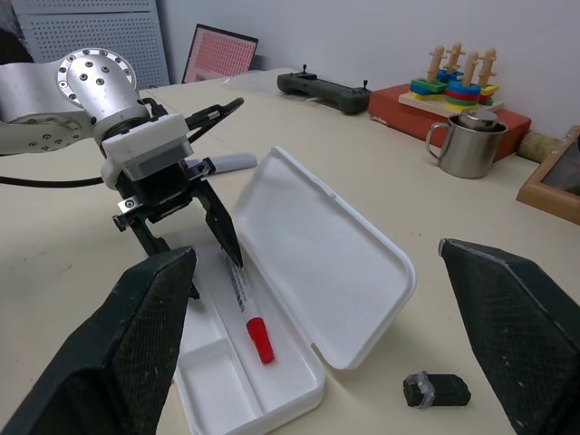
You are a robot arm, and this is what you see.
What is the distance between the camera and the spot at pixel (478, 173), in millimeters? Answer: 494 mm
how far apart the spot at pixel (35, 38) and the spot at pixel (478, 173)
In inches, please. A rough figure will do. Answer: 59 in
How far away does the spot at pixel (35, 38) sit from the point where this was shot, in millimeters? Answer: 1262 mm
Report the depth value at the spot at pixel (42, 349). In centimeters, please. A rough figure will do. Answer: 25 cm
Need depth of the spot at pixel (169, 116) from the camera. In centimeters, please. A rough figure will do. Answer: 22 cm
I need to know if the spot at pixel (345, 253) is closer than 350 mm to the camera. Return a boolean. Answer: True
